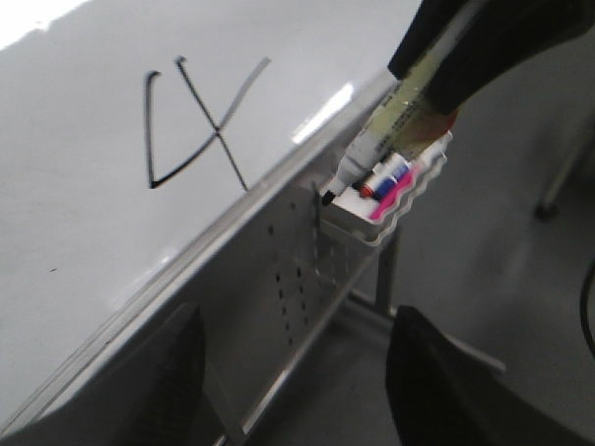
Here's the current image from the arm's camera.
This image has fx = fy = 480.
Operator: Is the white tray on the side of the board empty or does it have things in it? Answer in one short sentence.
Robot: The tray has things in it.
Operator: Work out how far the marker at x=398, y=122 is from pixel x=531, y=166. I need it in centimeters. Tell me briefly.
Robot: Straight line: 148.1 centimetres.
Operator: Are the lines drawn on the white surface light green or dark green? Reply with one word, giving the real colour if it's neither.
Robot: Black
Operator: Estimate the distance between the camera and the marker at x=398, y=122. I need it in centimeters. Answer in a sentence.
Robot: The depth is 20.9 centimetres.
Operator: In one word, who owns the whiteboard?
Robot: Unknown
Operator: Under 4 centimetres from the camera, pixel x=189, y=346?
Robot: No.
